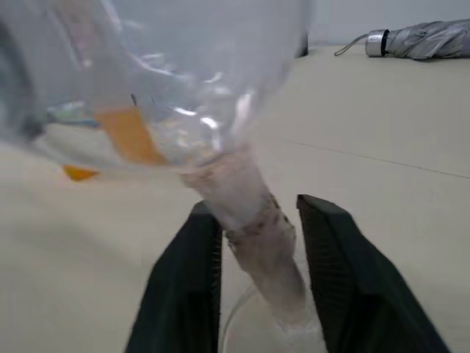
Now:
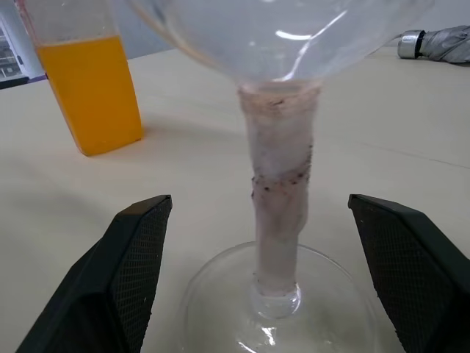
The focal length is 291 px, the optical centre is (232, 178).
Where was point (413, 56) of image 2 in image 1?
[380, 55]
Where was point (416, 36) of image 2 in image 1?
[380, 35]
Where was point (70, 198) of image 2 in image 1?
[62, 224]
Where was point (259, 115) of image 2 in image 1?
moved
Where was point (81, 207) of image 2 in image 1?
[73, 232]
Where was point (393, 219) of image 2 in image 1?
on the gripper
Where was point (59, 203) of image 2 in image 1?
[52, 230]
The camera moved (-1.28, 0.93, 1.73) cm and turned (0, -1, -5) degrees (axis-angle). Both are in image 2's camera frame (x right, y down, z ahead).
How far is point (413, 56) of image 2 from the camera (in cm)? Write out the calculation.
In image 1: (380, 55)
Lens distortion: small
Corrected for the turn = (380, 55) rotated by (0, 1, 5) degrees = (397, 68)
Parallax in x = 397 - 413 = -16 px
Pixels from centre = 397 - 232 = 165 px
Depth = (focal length * move right - pixels from centre * move ahead) / parallax = (291 * (-1.28) - 165 * 1.73) / (-16) = (-372.48 - 285.45) / (-16) = -657.93 / (-16) = 41.1 cm
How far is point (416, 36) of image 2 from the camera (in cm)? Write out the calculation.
In image 1: (380, 35)
Lens distortion: small
Corrected for the turn = (380, 35) rotated by (0, 1, 5) degrees = (399, 47)
Parallax in x = 399 - 416 = -17 px
Pixels from centre = 399 - 232 = 167 px
Depth = (focal length * move right - pixels from centre * move ahead) / parallax = (291 * (-1.28) - 167 * 1.73) / (-17) = (-372.48 - 288.91) / (-17) = -661.39 / (-17) = 38.9 cm
